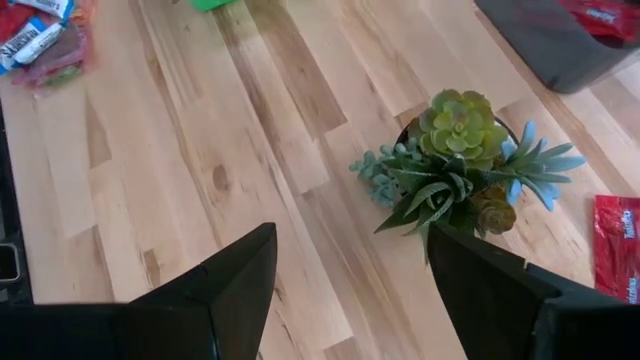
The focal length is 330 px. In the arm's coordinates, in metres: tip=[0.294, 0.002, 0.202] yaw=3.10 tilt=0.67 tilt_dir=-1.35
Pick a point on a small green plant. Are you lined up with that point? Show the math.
Small green plant: pixel (460, 161)
Where the gripper would land if lowered vertically: (381, 260)
Error right in the picture ≈ 0.060 m
Error up in the picture ≈ 0.064 m
Picture right, in the arm's axes = (cos(yaw), sin(yaw)) = (cos(3.10), sin(3.10)) = (-0.999, 0.042)
Picture up, in the arm's axes = (-sin(yaw), cos(yaw)) = (-0.042, -0.999)
Move = error right * picture right + error up * picture up = 0.060 * (-0.999, 0.042) + 0.064 * (-0.042, -0.999) = (-0.063, -0.061) m
Goal = tip + move = (0.294, 0.002) + (-0.063, -0.061) = (0.231, -0.059) m
Length of the move = sqrt((-0.063)^2 + (-0.061)^2) = 0.088 m
Lined up (within 0.02 m)? 0.088 >= 0.02, so no
